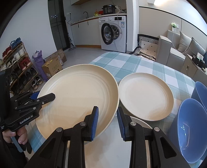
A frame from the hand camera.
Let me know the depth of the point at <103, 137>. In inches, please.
6.4 in.
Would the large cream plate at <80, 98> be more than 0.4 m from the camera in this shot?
No.
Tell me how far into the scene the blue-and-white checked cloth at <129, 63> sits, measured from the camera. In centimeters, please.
39.5 cm.
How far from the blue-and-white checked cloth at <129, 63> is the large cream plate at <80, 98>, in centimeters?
32.8 cm.
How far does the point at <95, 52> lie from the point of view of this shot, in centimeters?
172.6 cm.
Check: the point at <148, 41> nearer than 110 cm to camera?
No.
